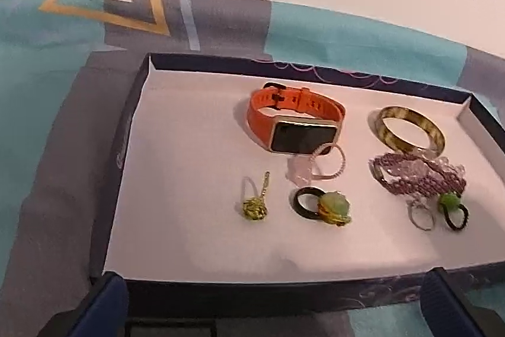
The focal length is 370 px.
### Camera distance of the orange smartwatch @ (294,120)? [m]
0.224 m

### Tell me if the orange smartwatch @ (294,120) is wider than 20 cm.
no

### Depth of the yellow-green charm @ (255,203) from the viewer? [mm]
194 mm

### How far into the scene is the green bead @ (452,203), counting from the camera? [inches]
8.5 in

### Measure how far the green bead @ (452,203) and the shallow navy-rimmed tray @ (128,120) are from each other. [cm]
20.7 cm

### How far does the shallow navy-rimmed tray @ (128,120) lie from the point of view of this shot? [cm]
19.8 cm

